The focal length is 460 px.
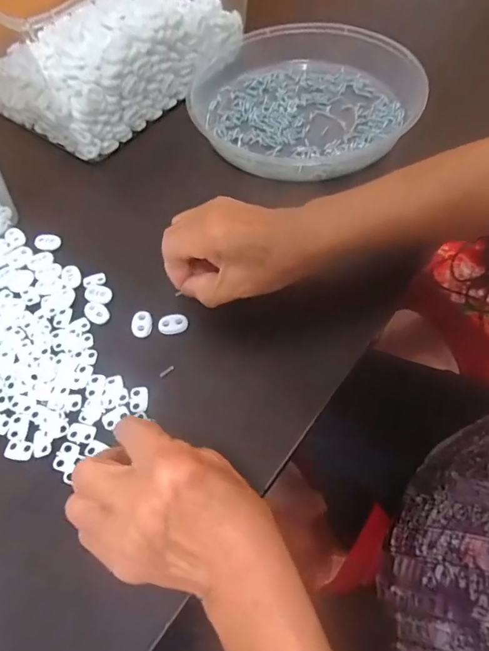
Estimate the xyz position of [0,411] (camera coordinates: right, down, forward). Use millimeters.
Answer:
(-174, 61, 324)

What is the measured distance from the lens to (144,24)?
428 millimetres

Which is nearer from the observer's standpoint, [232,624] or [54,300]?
[232,624]

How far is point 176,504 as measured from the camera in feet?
0.724

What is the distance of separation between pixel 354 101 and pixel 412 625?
0.489 meters

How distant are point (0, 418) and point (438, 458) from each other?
0.372 m

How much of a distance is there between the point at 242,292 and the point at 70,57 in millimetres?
296

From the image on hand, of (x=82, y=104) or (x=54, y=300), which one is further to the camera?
(x=82, y=104)

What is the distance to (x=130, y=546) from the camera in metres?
0.220

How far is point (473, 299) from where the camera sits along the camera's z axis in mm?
721

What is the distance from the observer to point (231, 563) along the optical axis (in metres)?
0.226

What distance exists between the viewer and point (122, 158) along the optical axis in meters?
0.477

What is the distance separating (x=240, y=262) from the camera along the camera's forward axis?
0.999 ft

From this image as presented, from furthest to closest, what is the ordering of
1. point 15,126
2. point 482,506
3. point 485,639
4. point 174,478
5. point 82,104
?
point 15,126, point 82,104, point 482,506, point 485,639, point 174,478

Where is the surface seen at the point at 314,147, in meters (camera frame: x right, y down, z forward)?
(0.071, -0.179, 0.457)

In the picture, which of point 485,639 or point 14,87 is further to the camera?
point 14,87

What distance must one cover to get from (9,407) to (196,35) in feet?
1.327

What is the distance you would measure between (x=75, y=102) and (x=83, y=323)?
211 mm

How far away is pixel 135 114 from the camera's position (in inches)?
18.56

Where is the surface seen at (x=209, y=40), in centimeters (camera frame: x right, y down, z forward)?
(-3.9, -31.9, 51.0)

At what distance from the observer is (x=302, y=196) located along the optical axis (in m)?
0.441

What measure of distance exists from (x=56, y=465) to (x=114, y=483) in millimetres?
88

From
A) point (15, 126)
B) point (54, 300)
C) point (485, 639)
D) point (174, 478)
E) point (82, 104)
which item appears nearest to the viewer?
point (174, 478)
